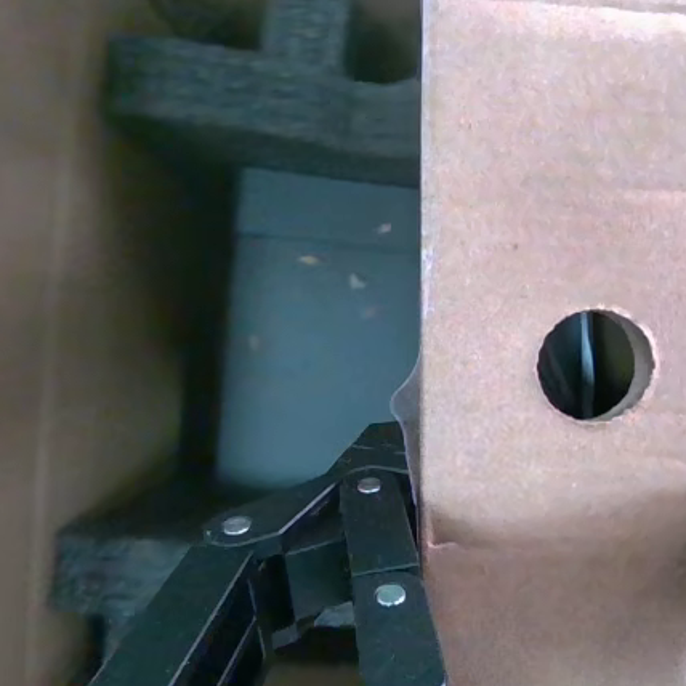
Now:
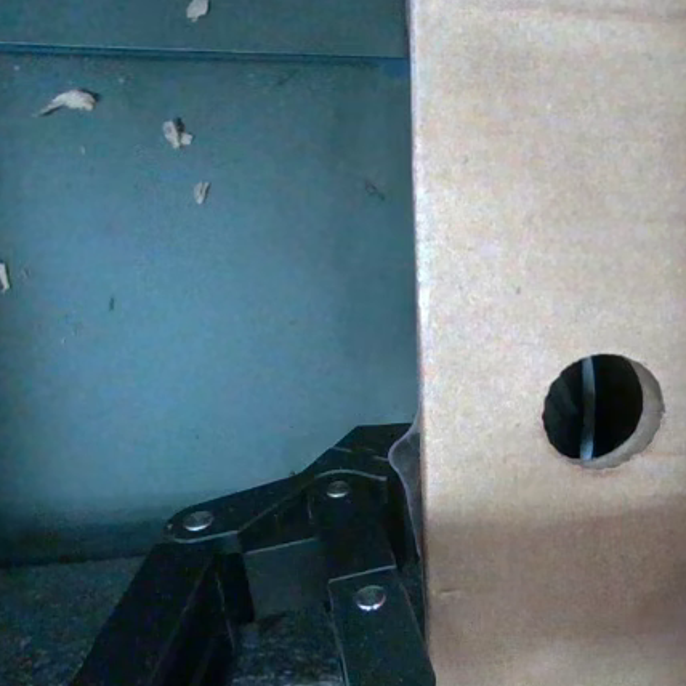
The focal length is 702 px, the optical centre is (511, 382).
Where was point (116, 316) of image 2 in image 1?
[307, 372]
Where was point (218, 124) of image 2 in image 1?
[379, 278]
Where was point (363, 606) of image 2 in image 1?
on the gripper
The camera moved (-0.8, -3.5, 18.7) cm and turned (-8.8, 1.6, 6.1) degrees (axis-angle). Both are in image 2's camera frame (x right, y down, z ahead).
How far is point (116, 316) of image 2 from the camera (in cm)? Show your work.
In image 1: (307, 372)
Lens distortion: small
Without the rotation = (307, 372) rotated by (8.8, -1.6, -6.1) degrees = (277, 286)
Shift in x = 277 − 116 = 161 px
Pixels from centre = 277 − 511 = -234 px
Depth = (focal length × move right − pixels from centre × move ahead) / shift = (702 × (-0.8) − (-234) × 18.7) / 161 = (-561.6 − (-4375.8)) / 161 = 3814.2 / 161 = 23.7 cm
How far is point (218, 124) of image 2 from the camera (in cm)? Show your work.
In image 1: (379, 278)
Lens distortion: small
Without the rotation = (379, 278) rotated by (8.8, -1.6, -6.1) degrees = (337, 180)
Shift in x = 337 − 218 = 119 px
Pixels from centre = 337 − 511 = -174 px
Depth = (focal length × move right − pixels from centre × move ahead) / shift = (702 × (-0.8) − (-174) × 18.7) / 119 = (-561.6 − (-3253.8)) / 119 = 2692.2 / 119 = 22.6 cm
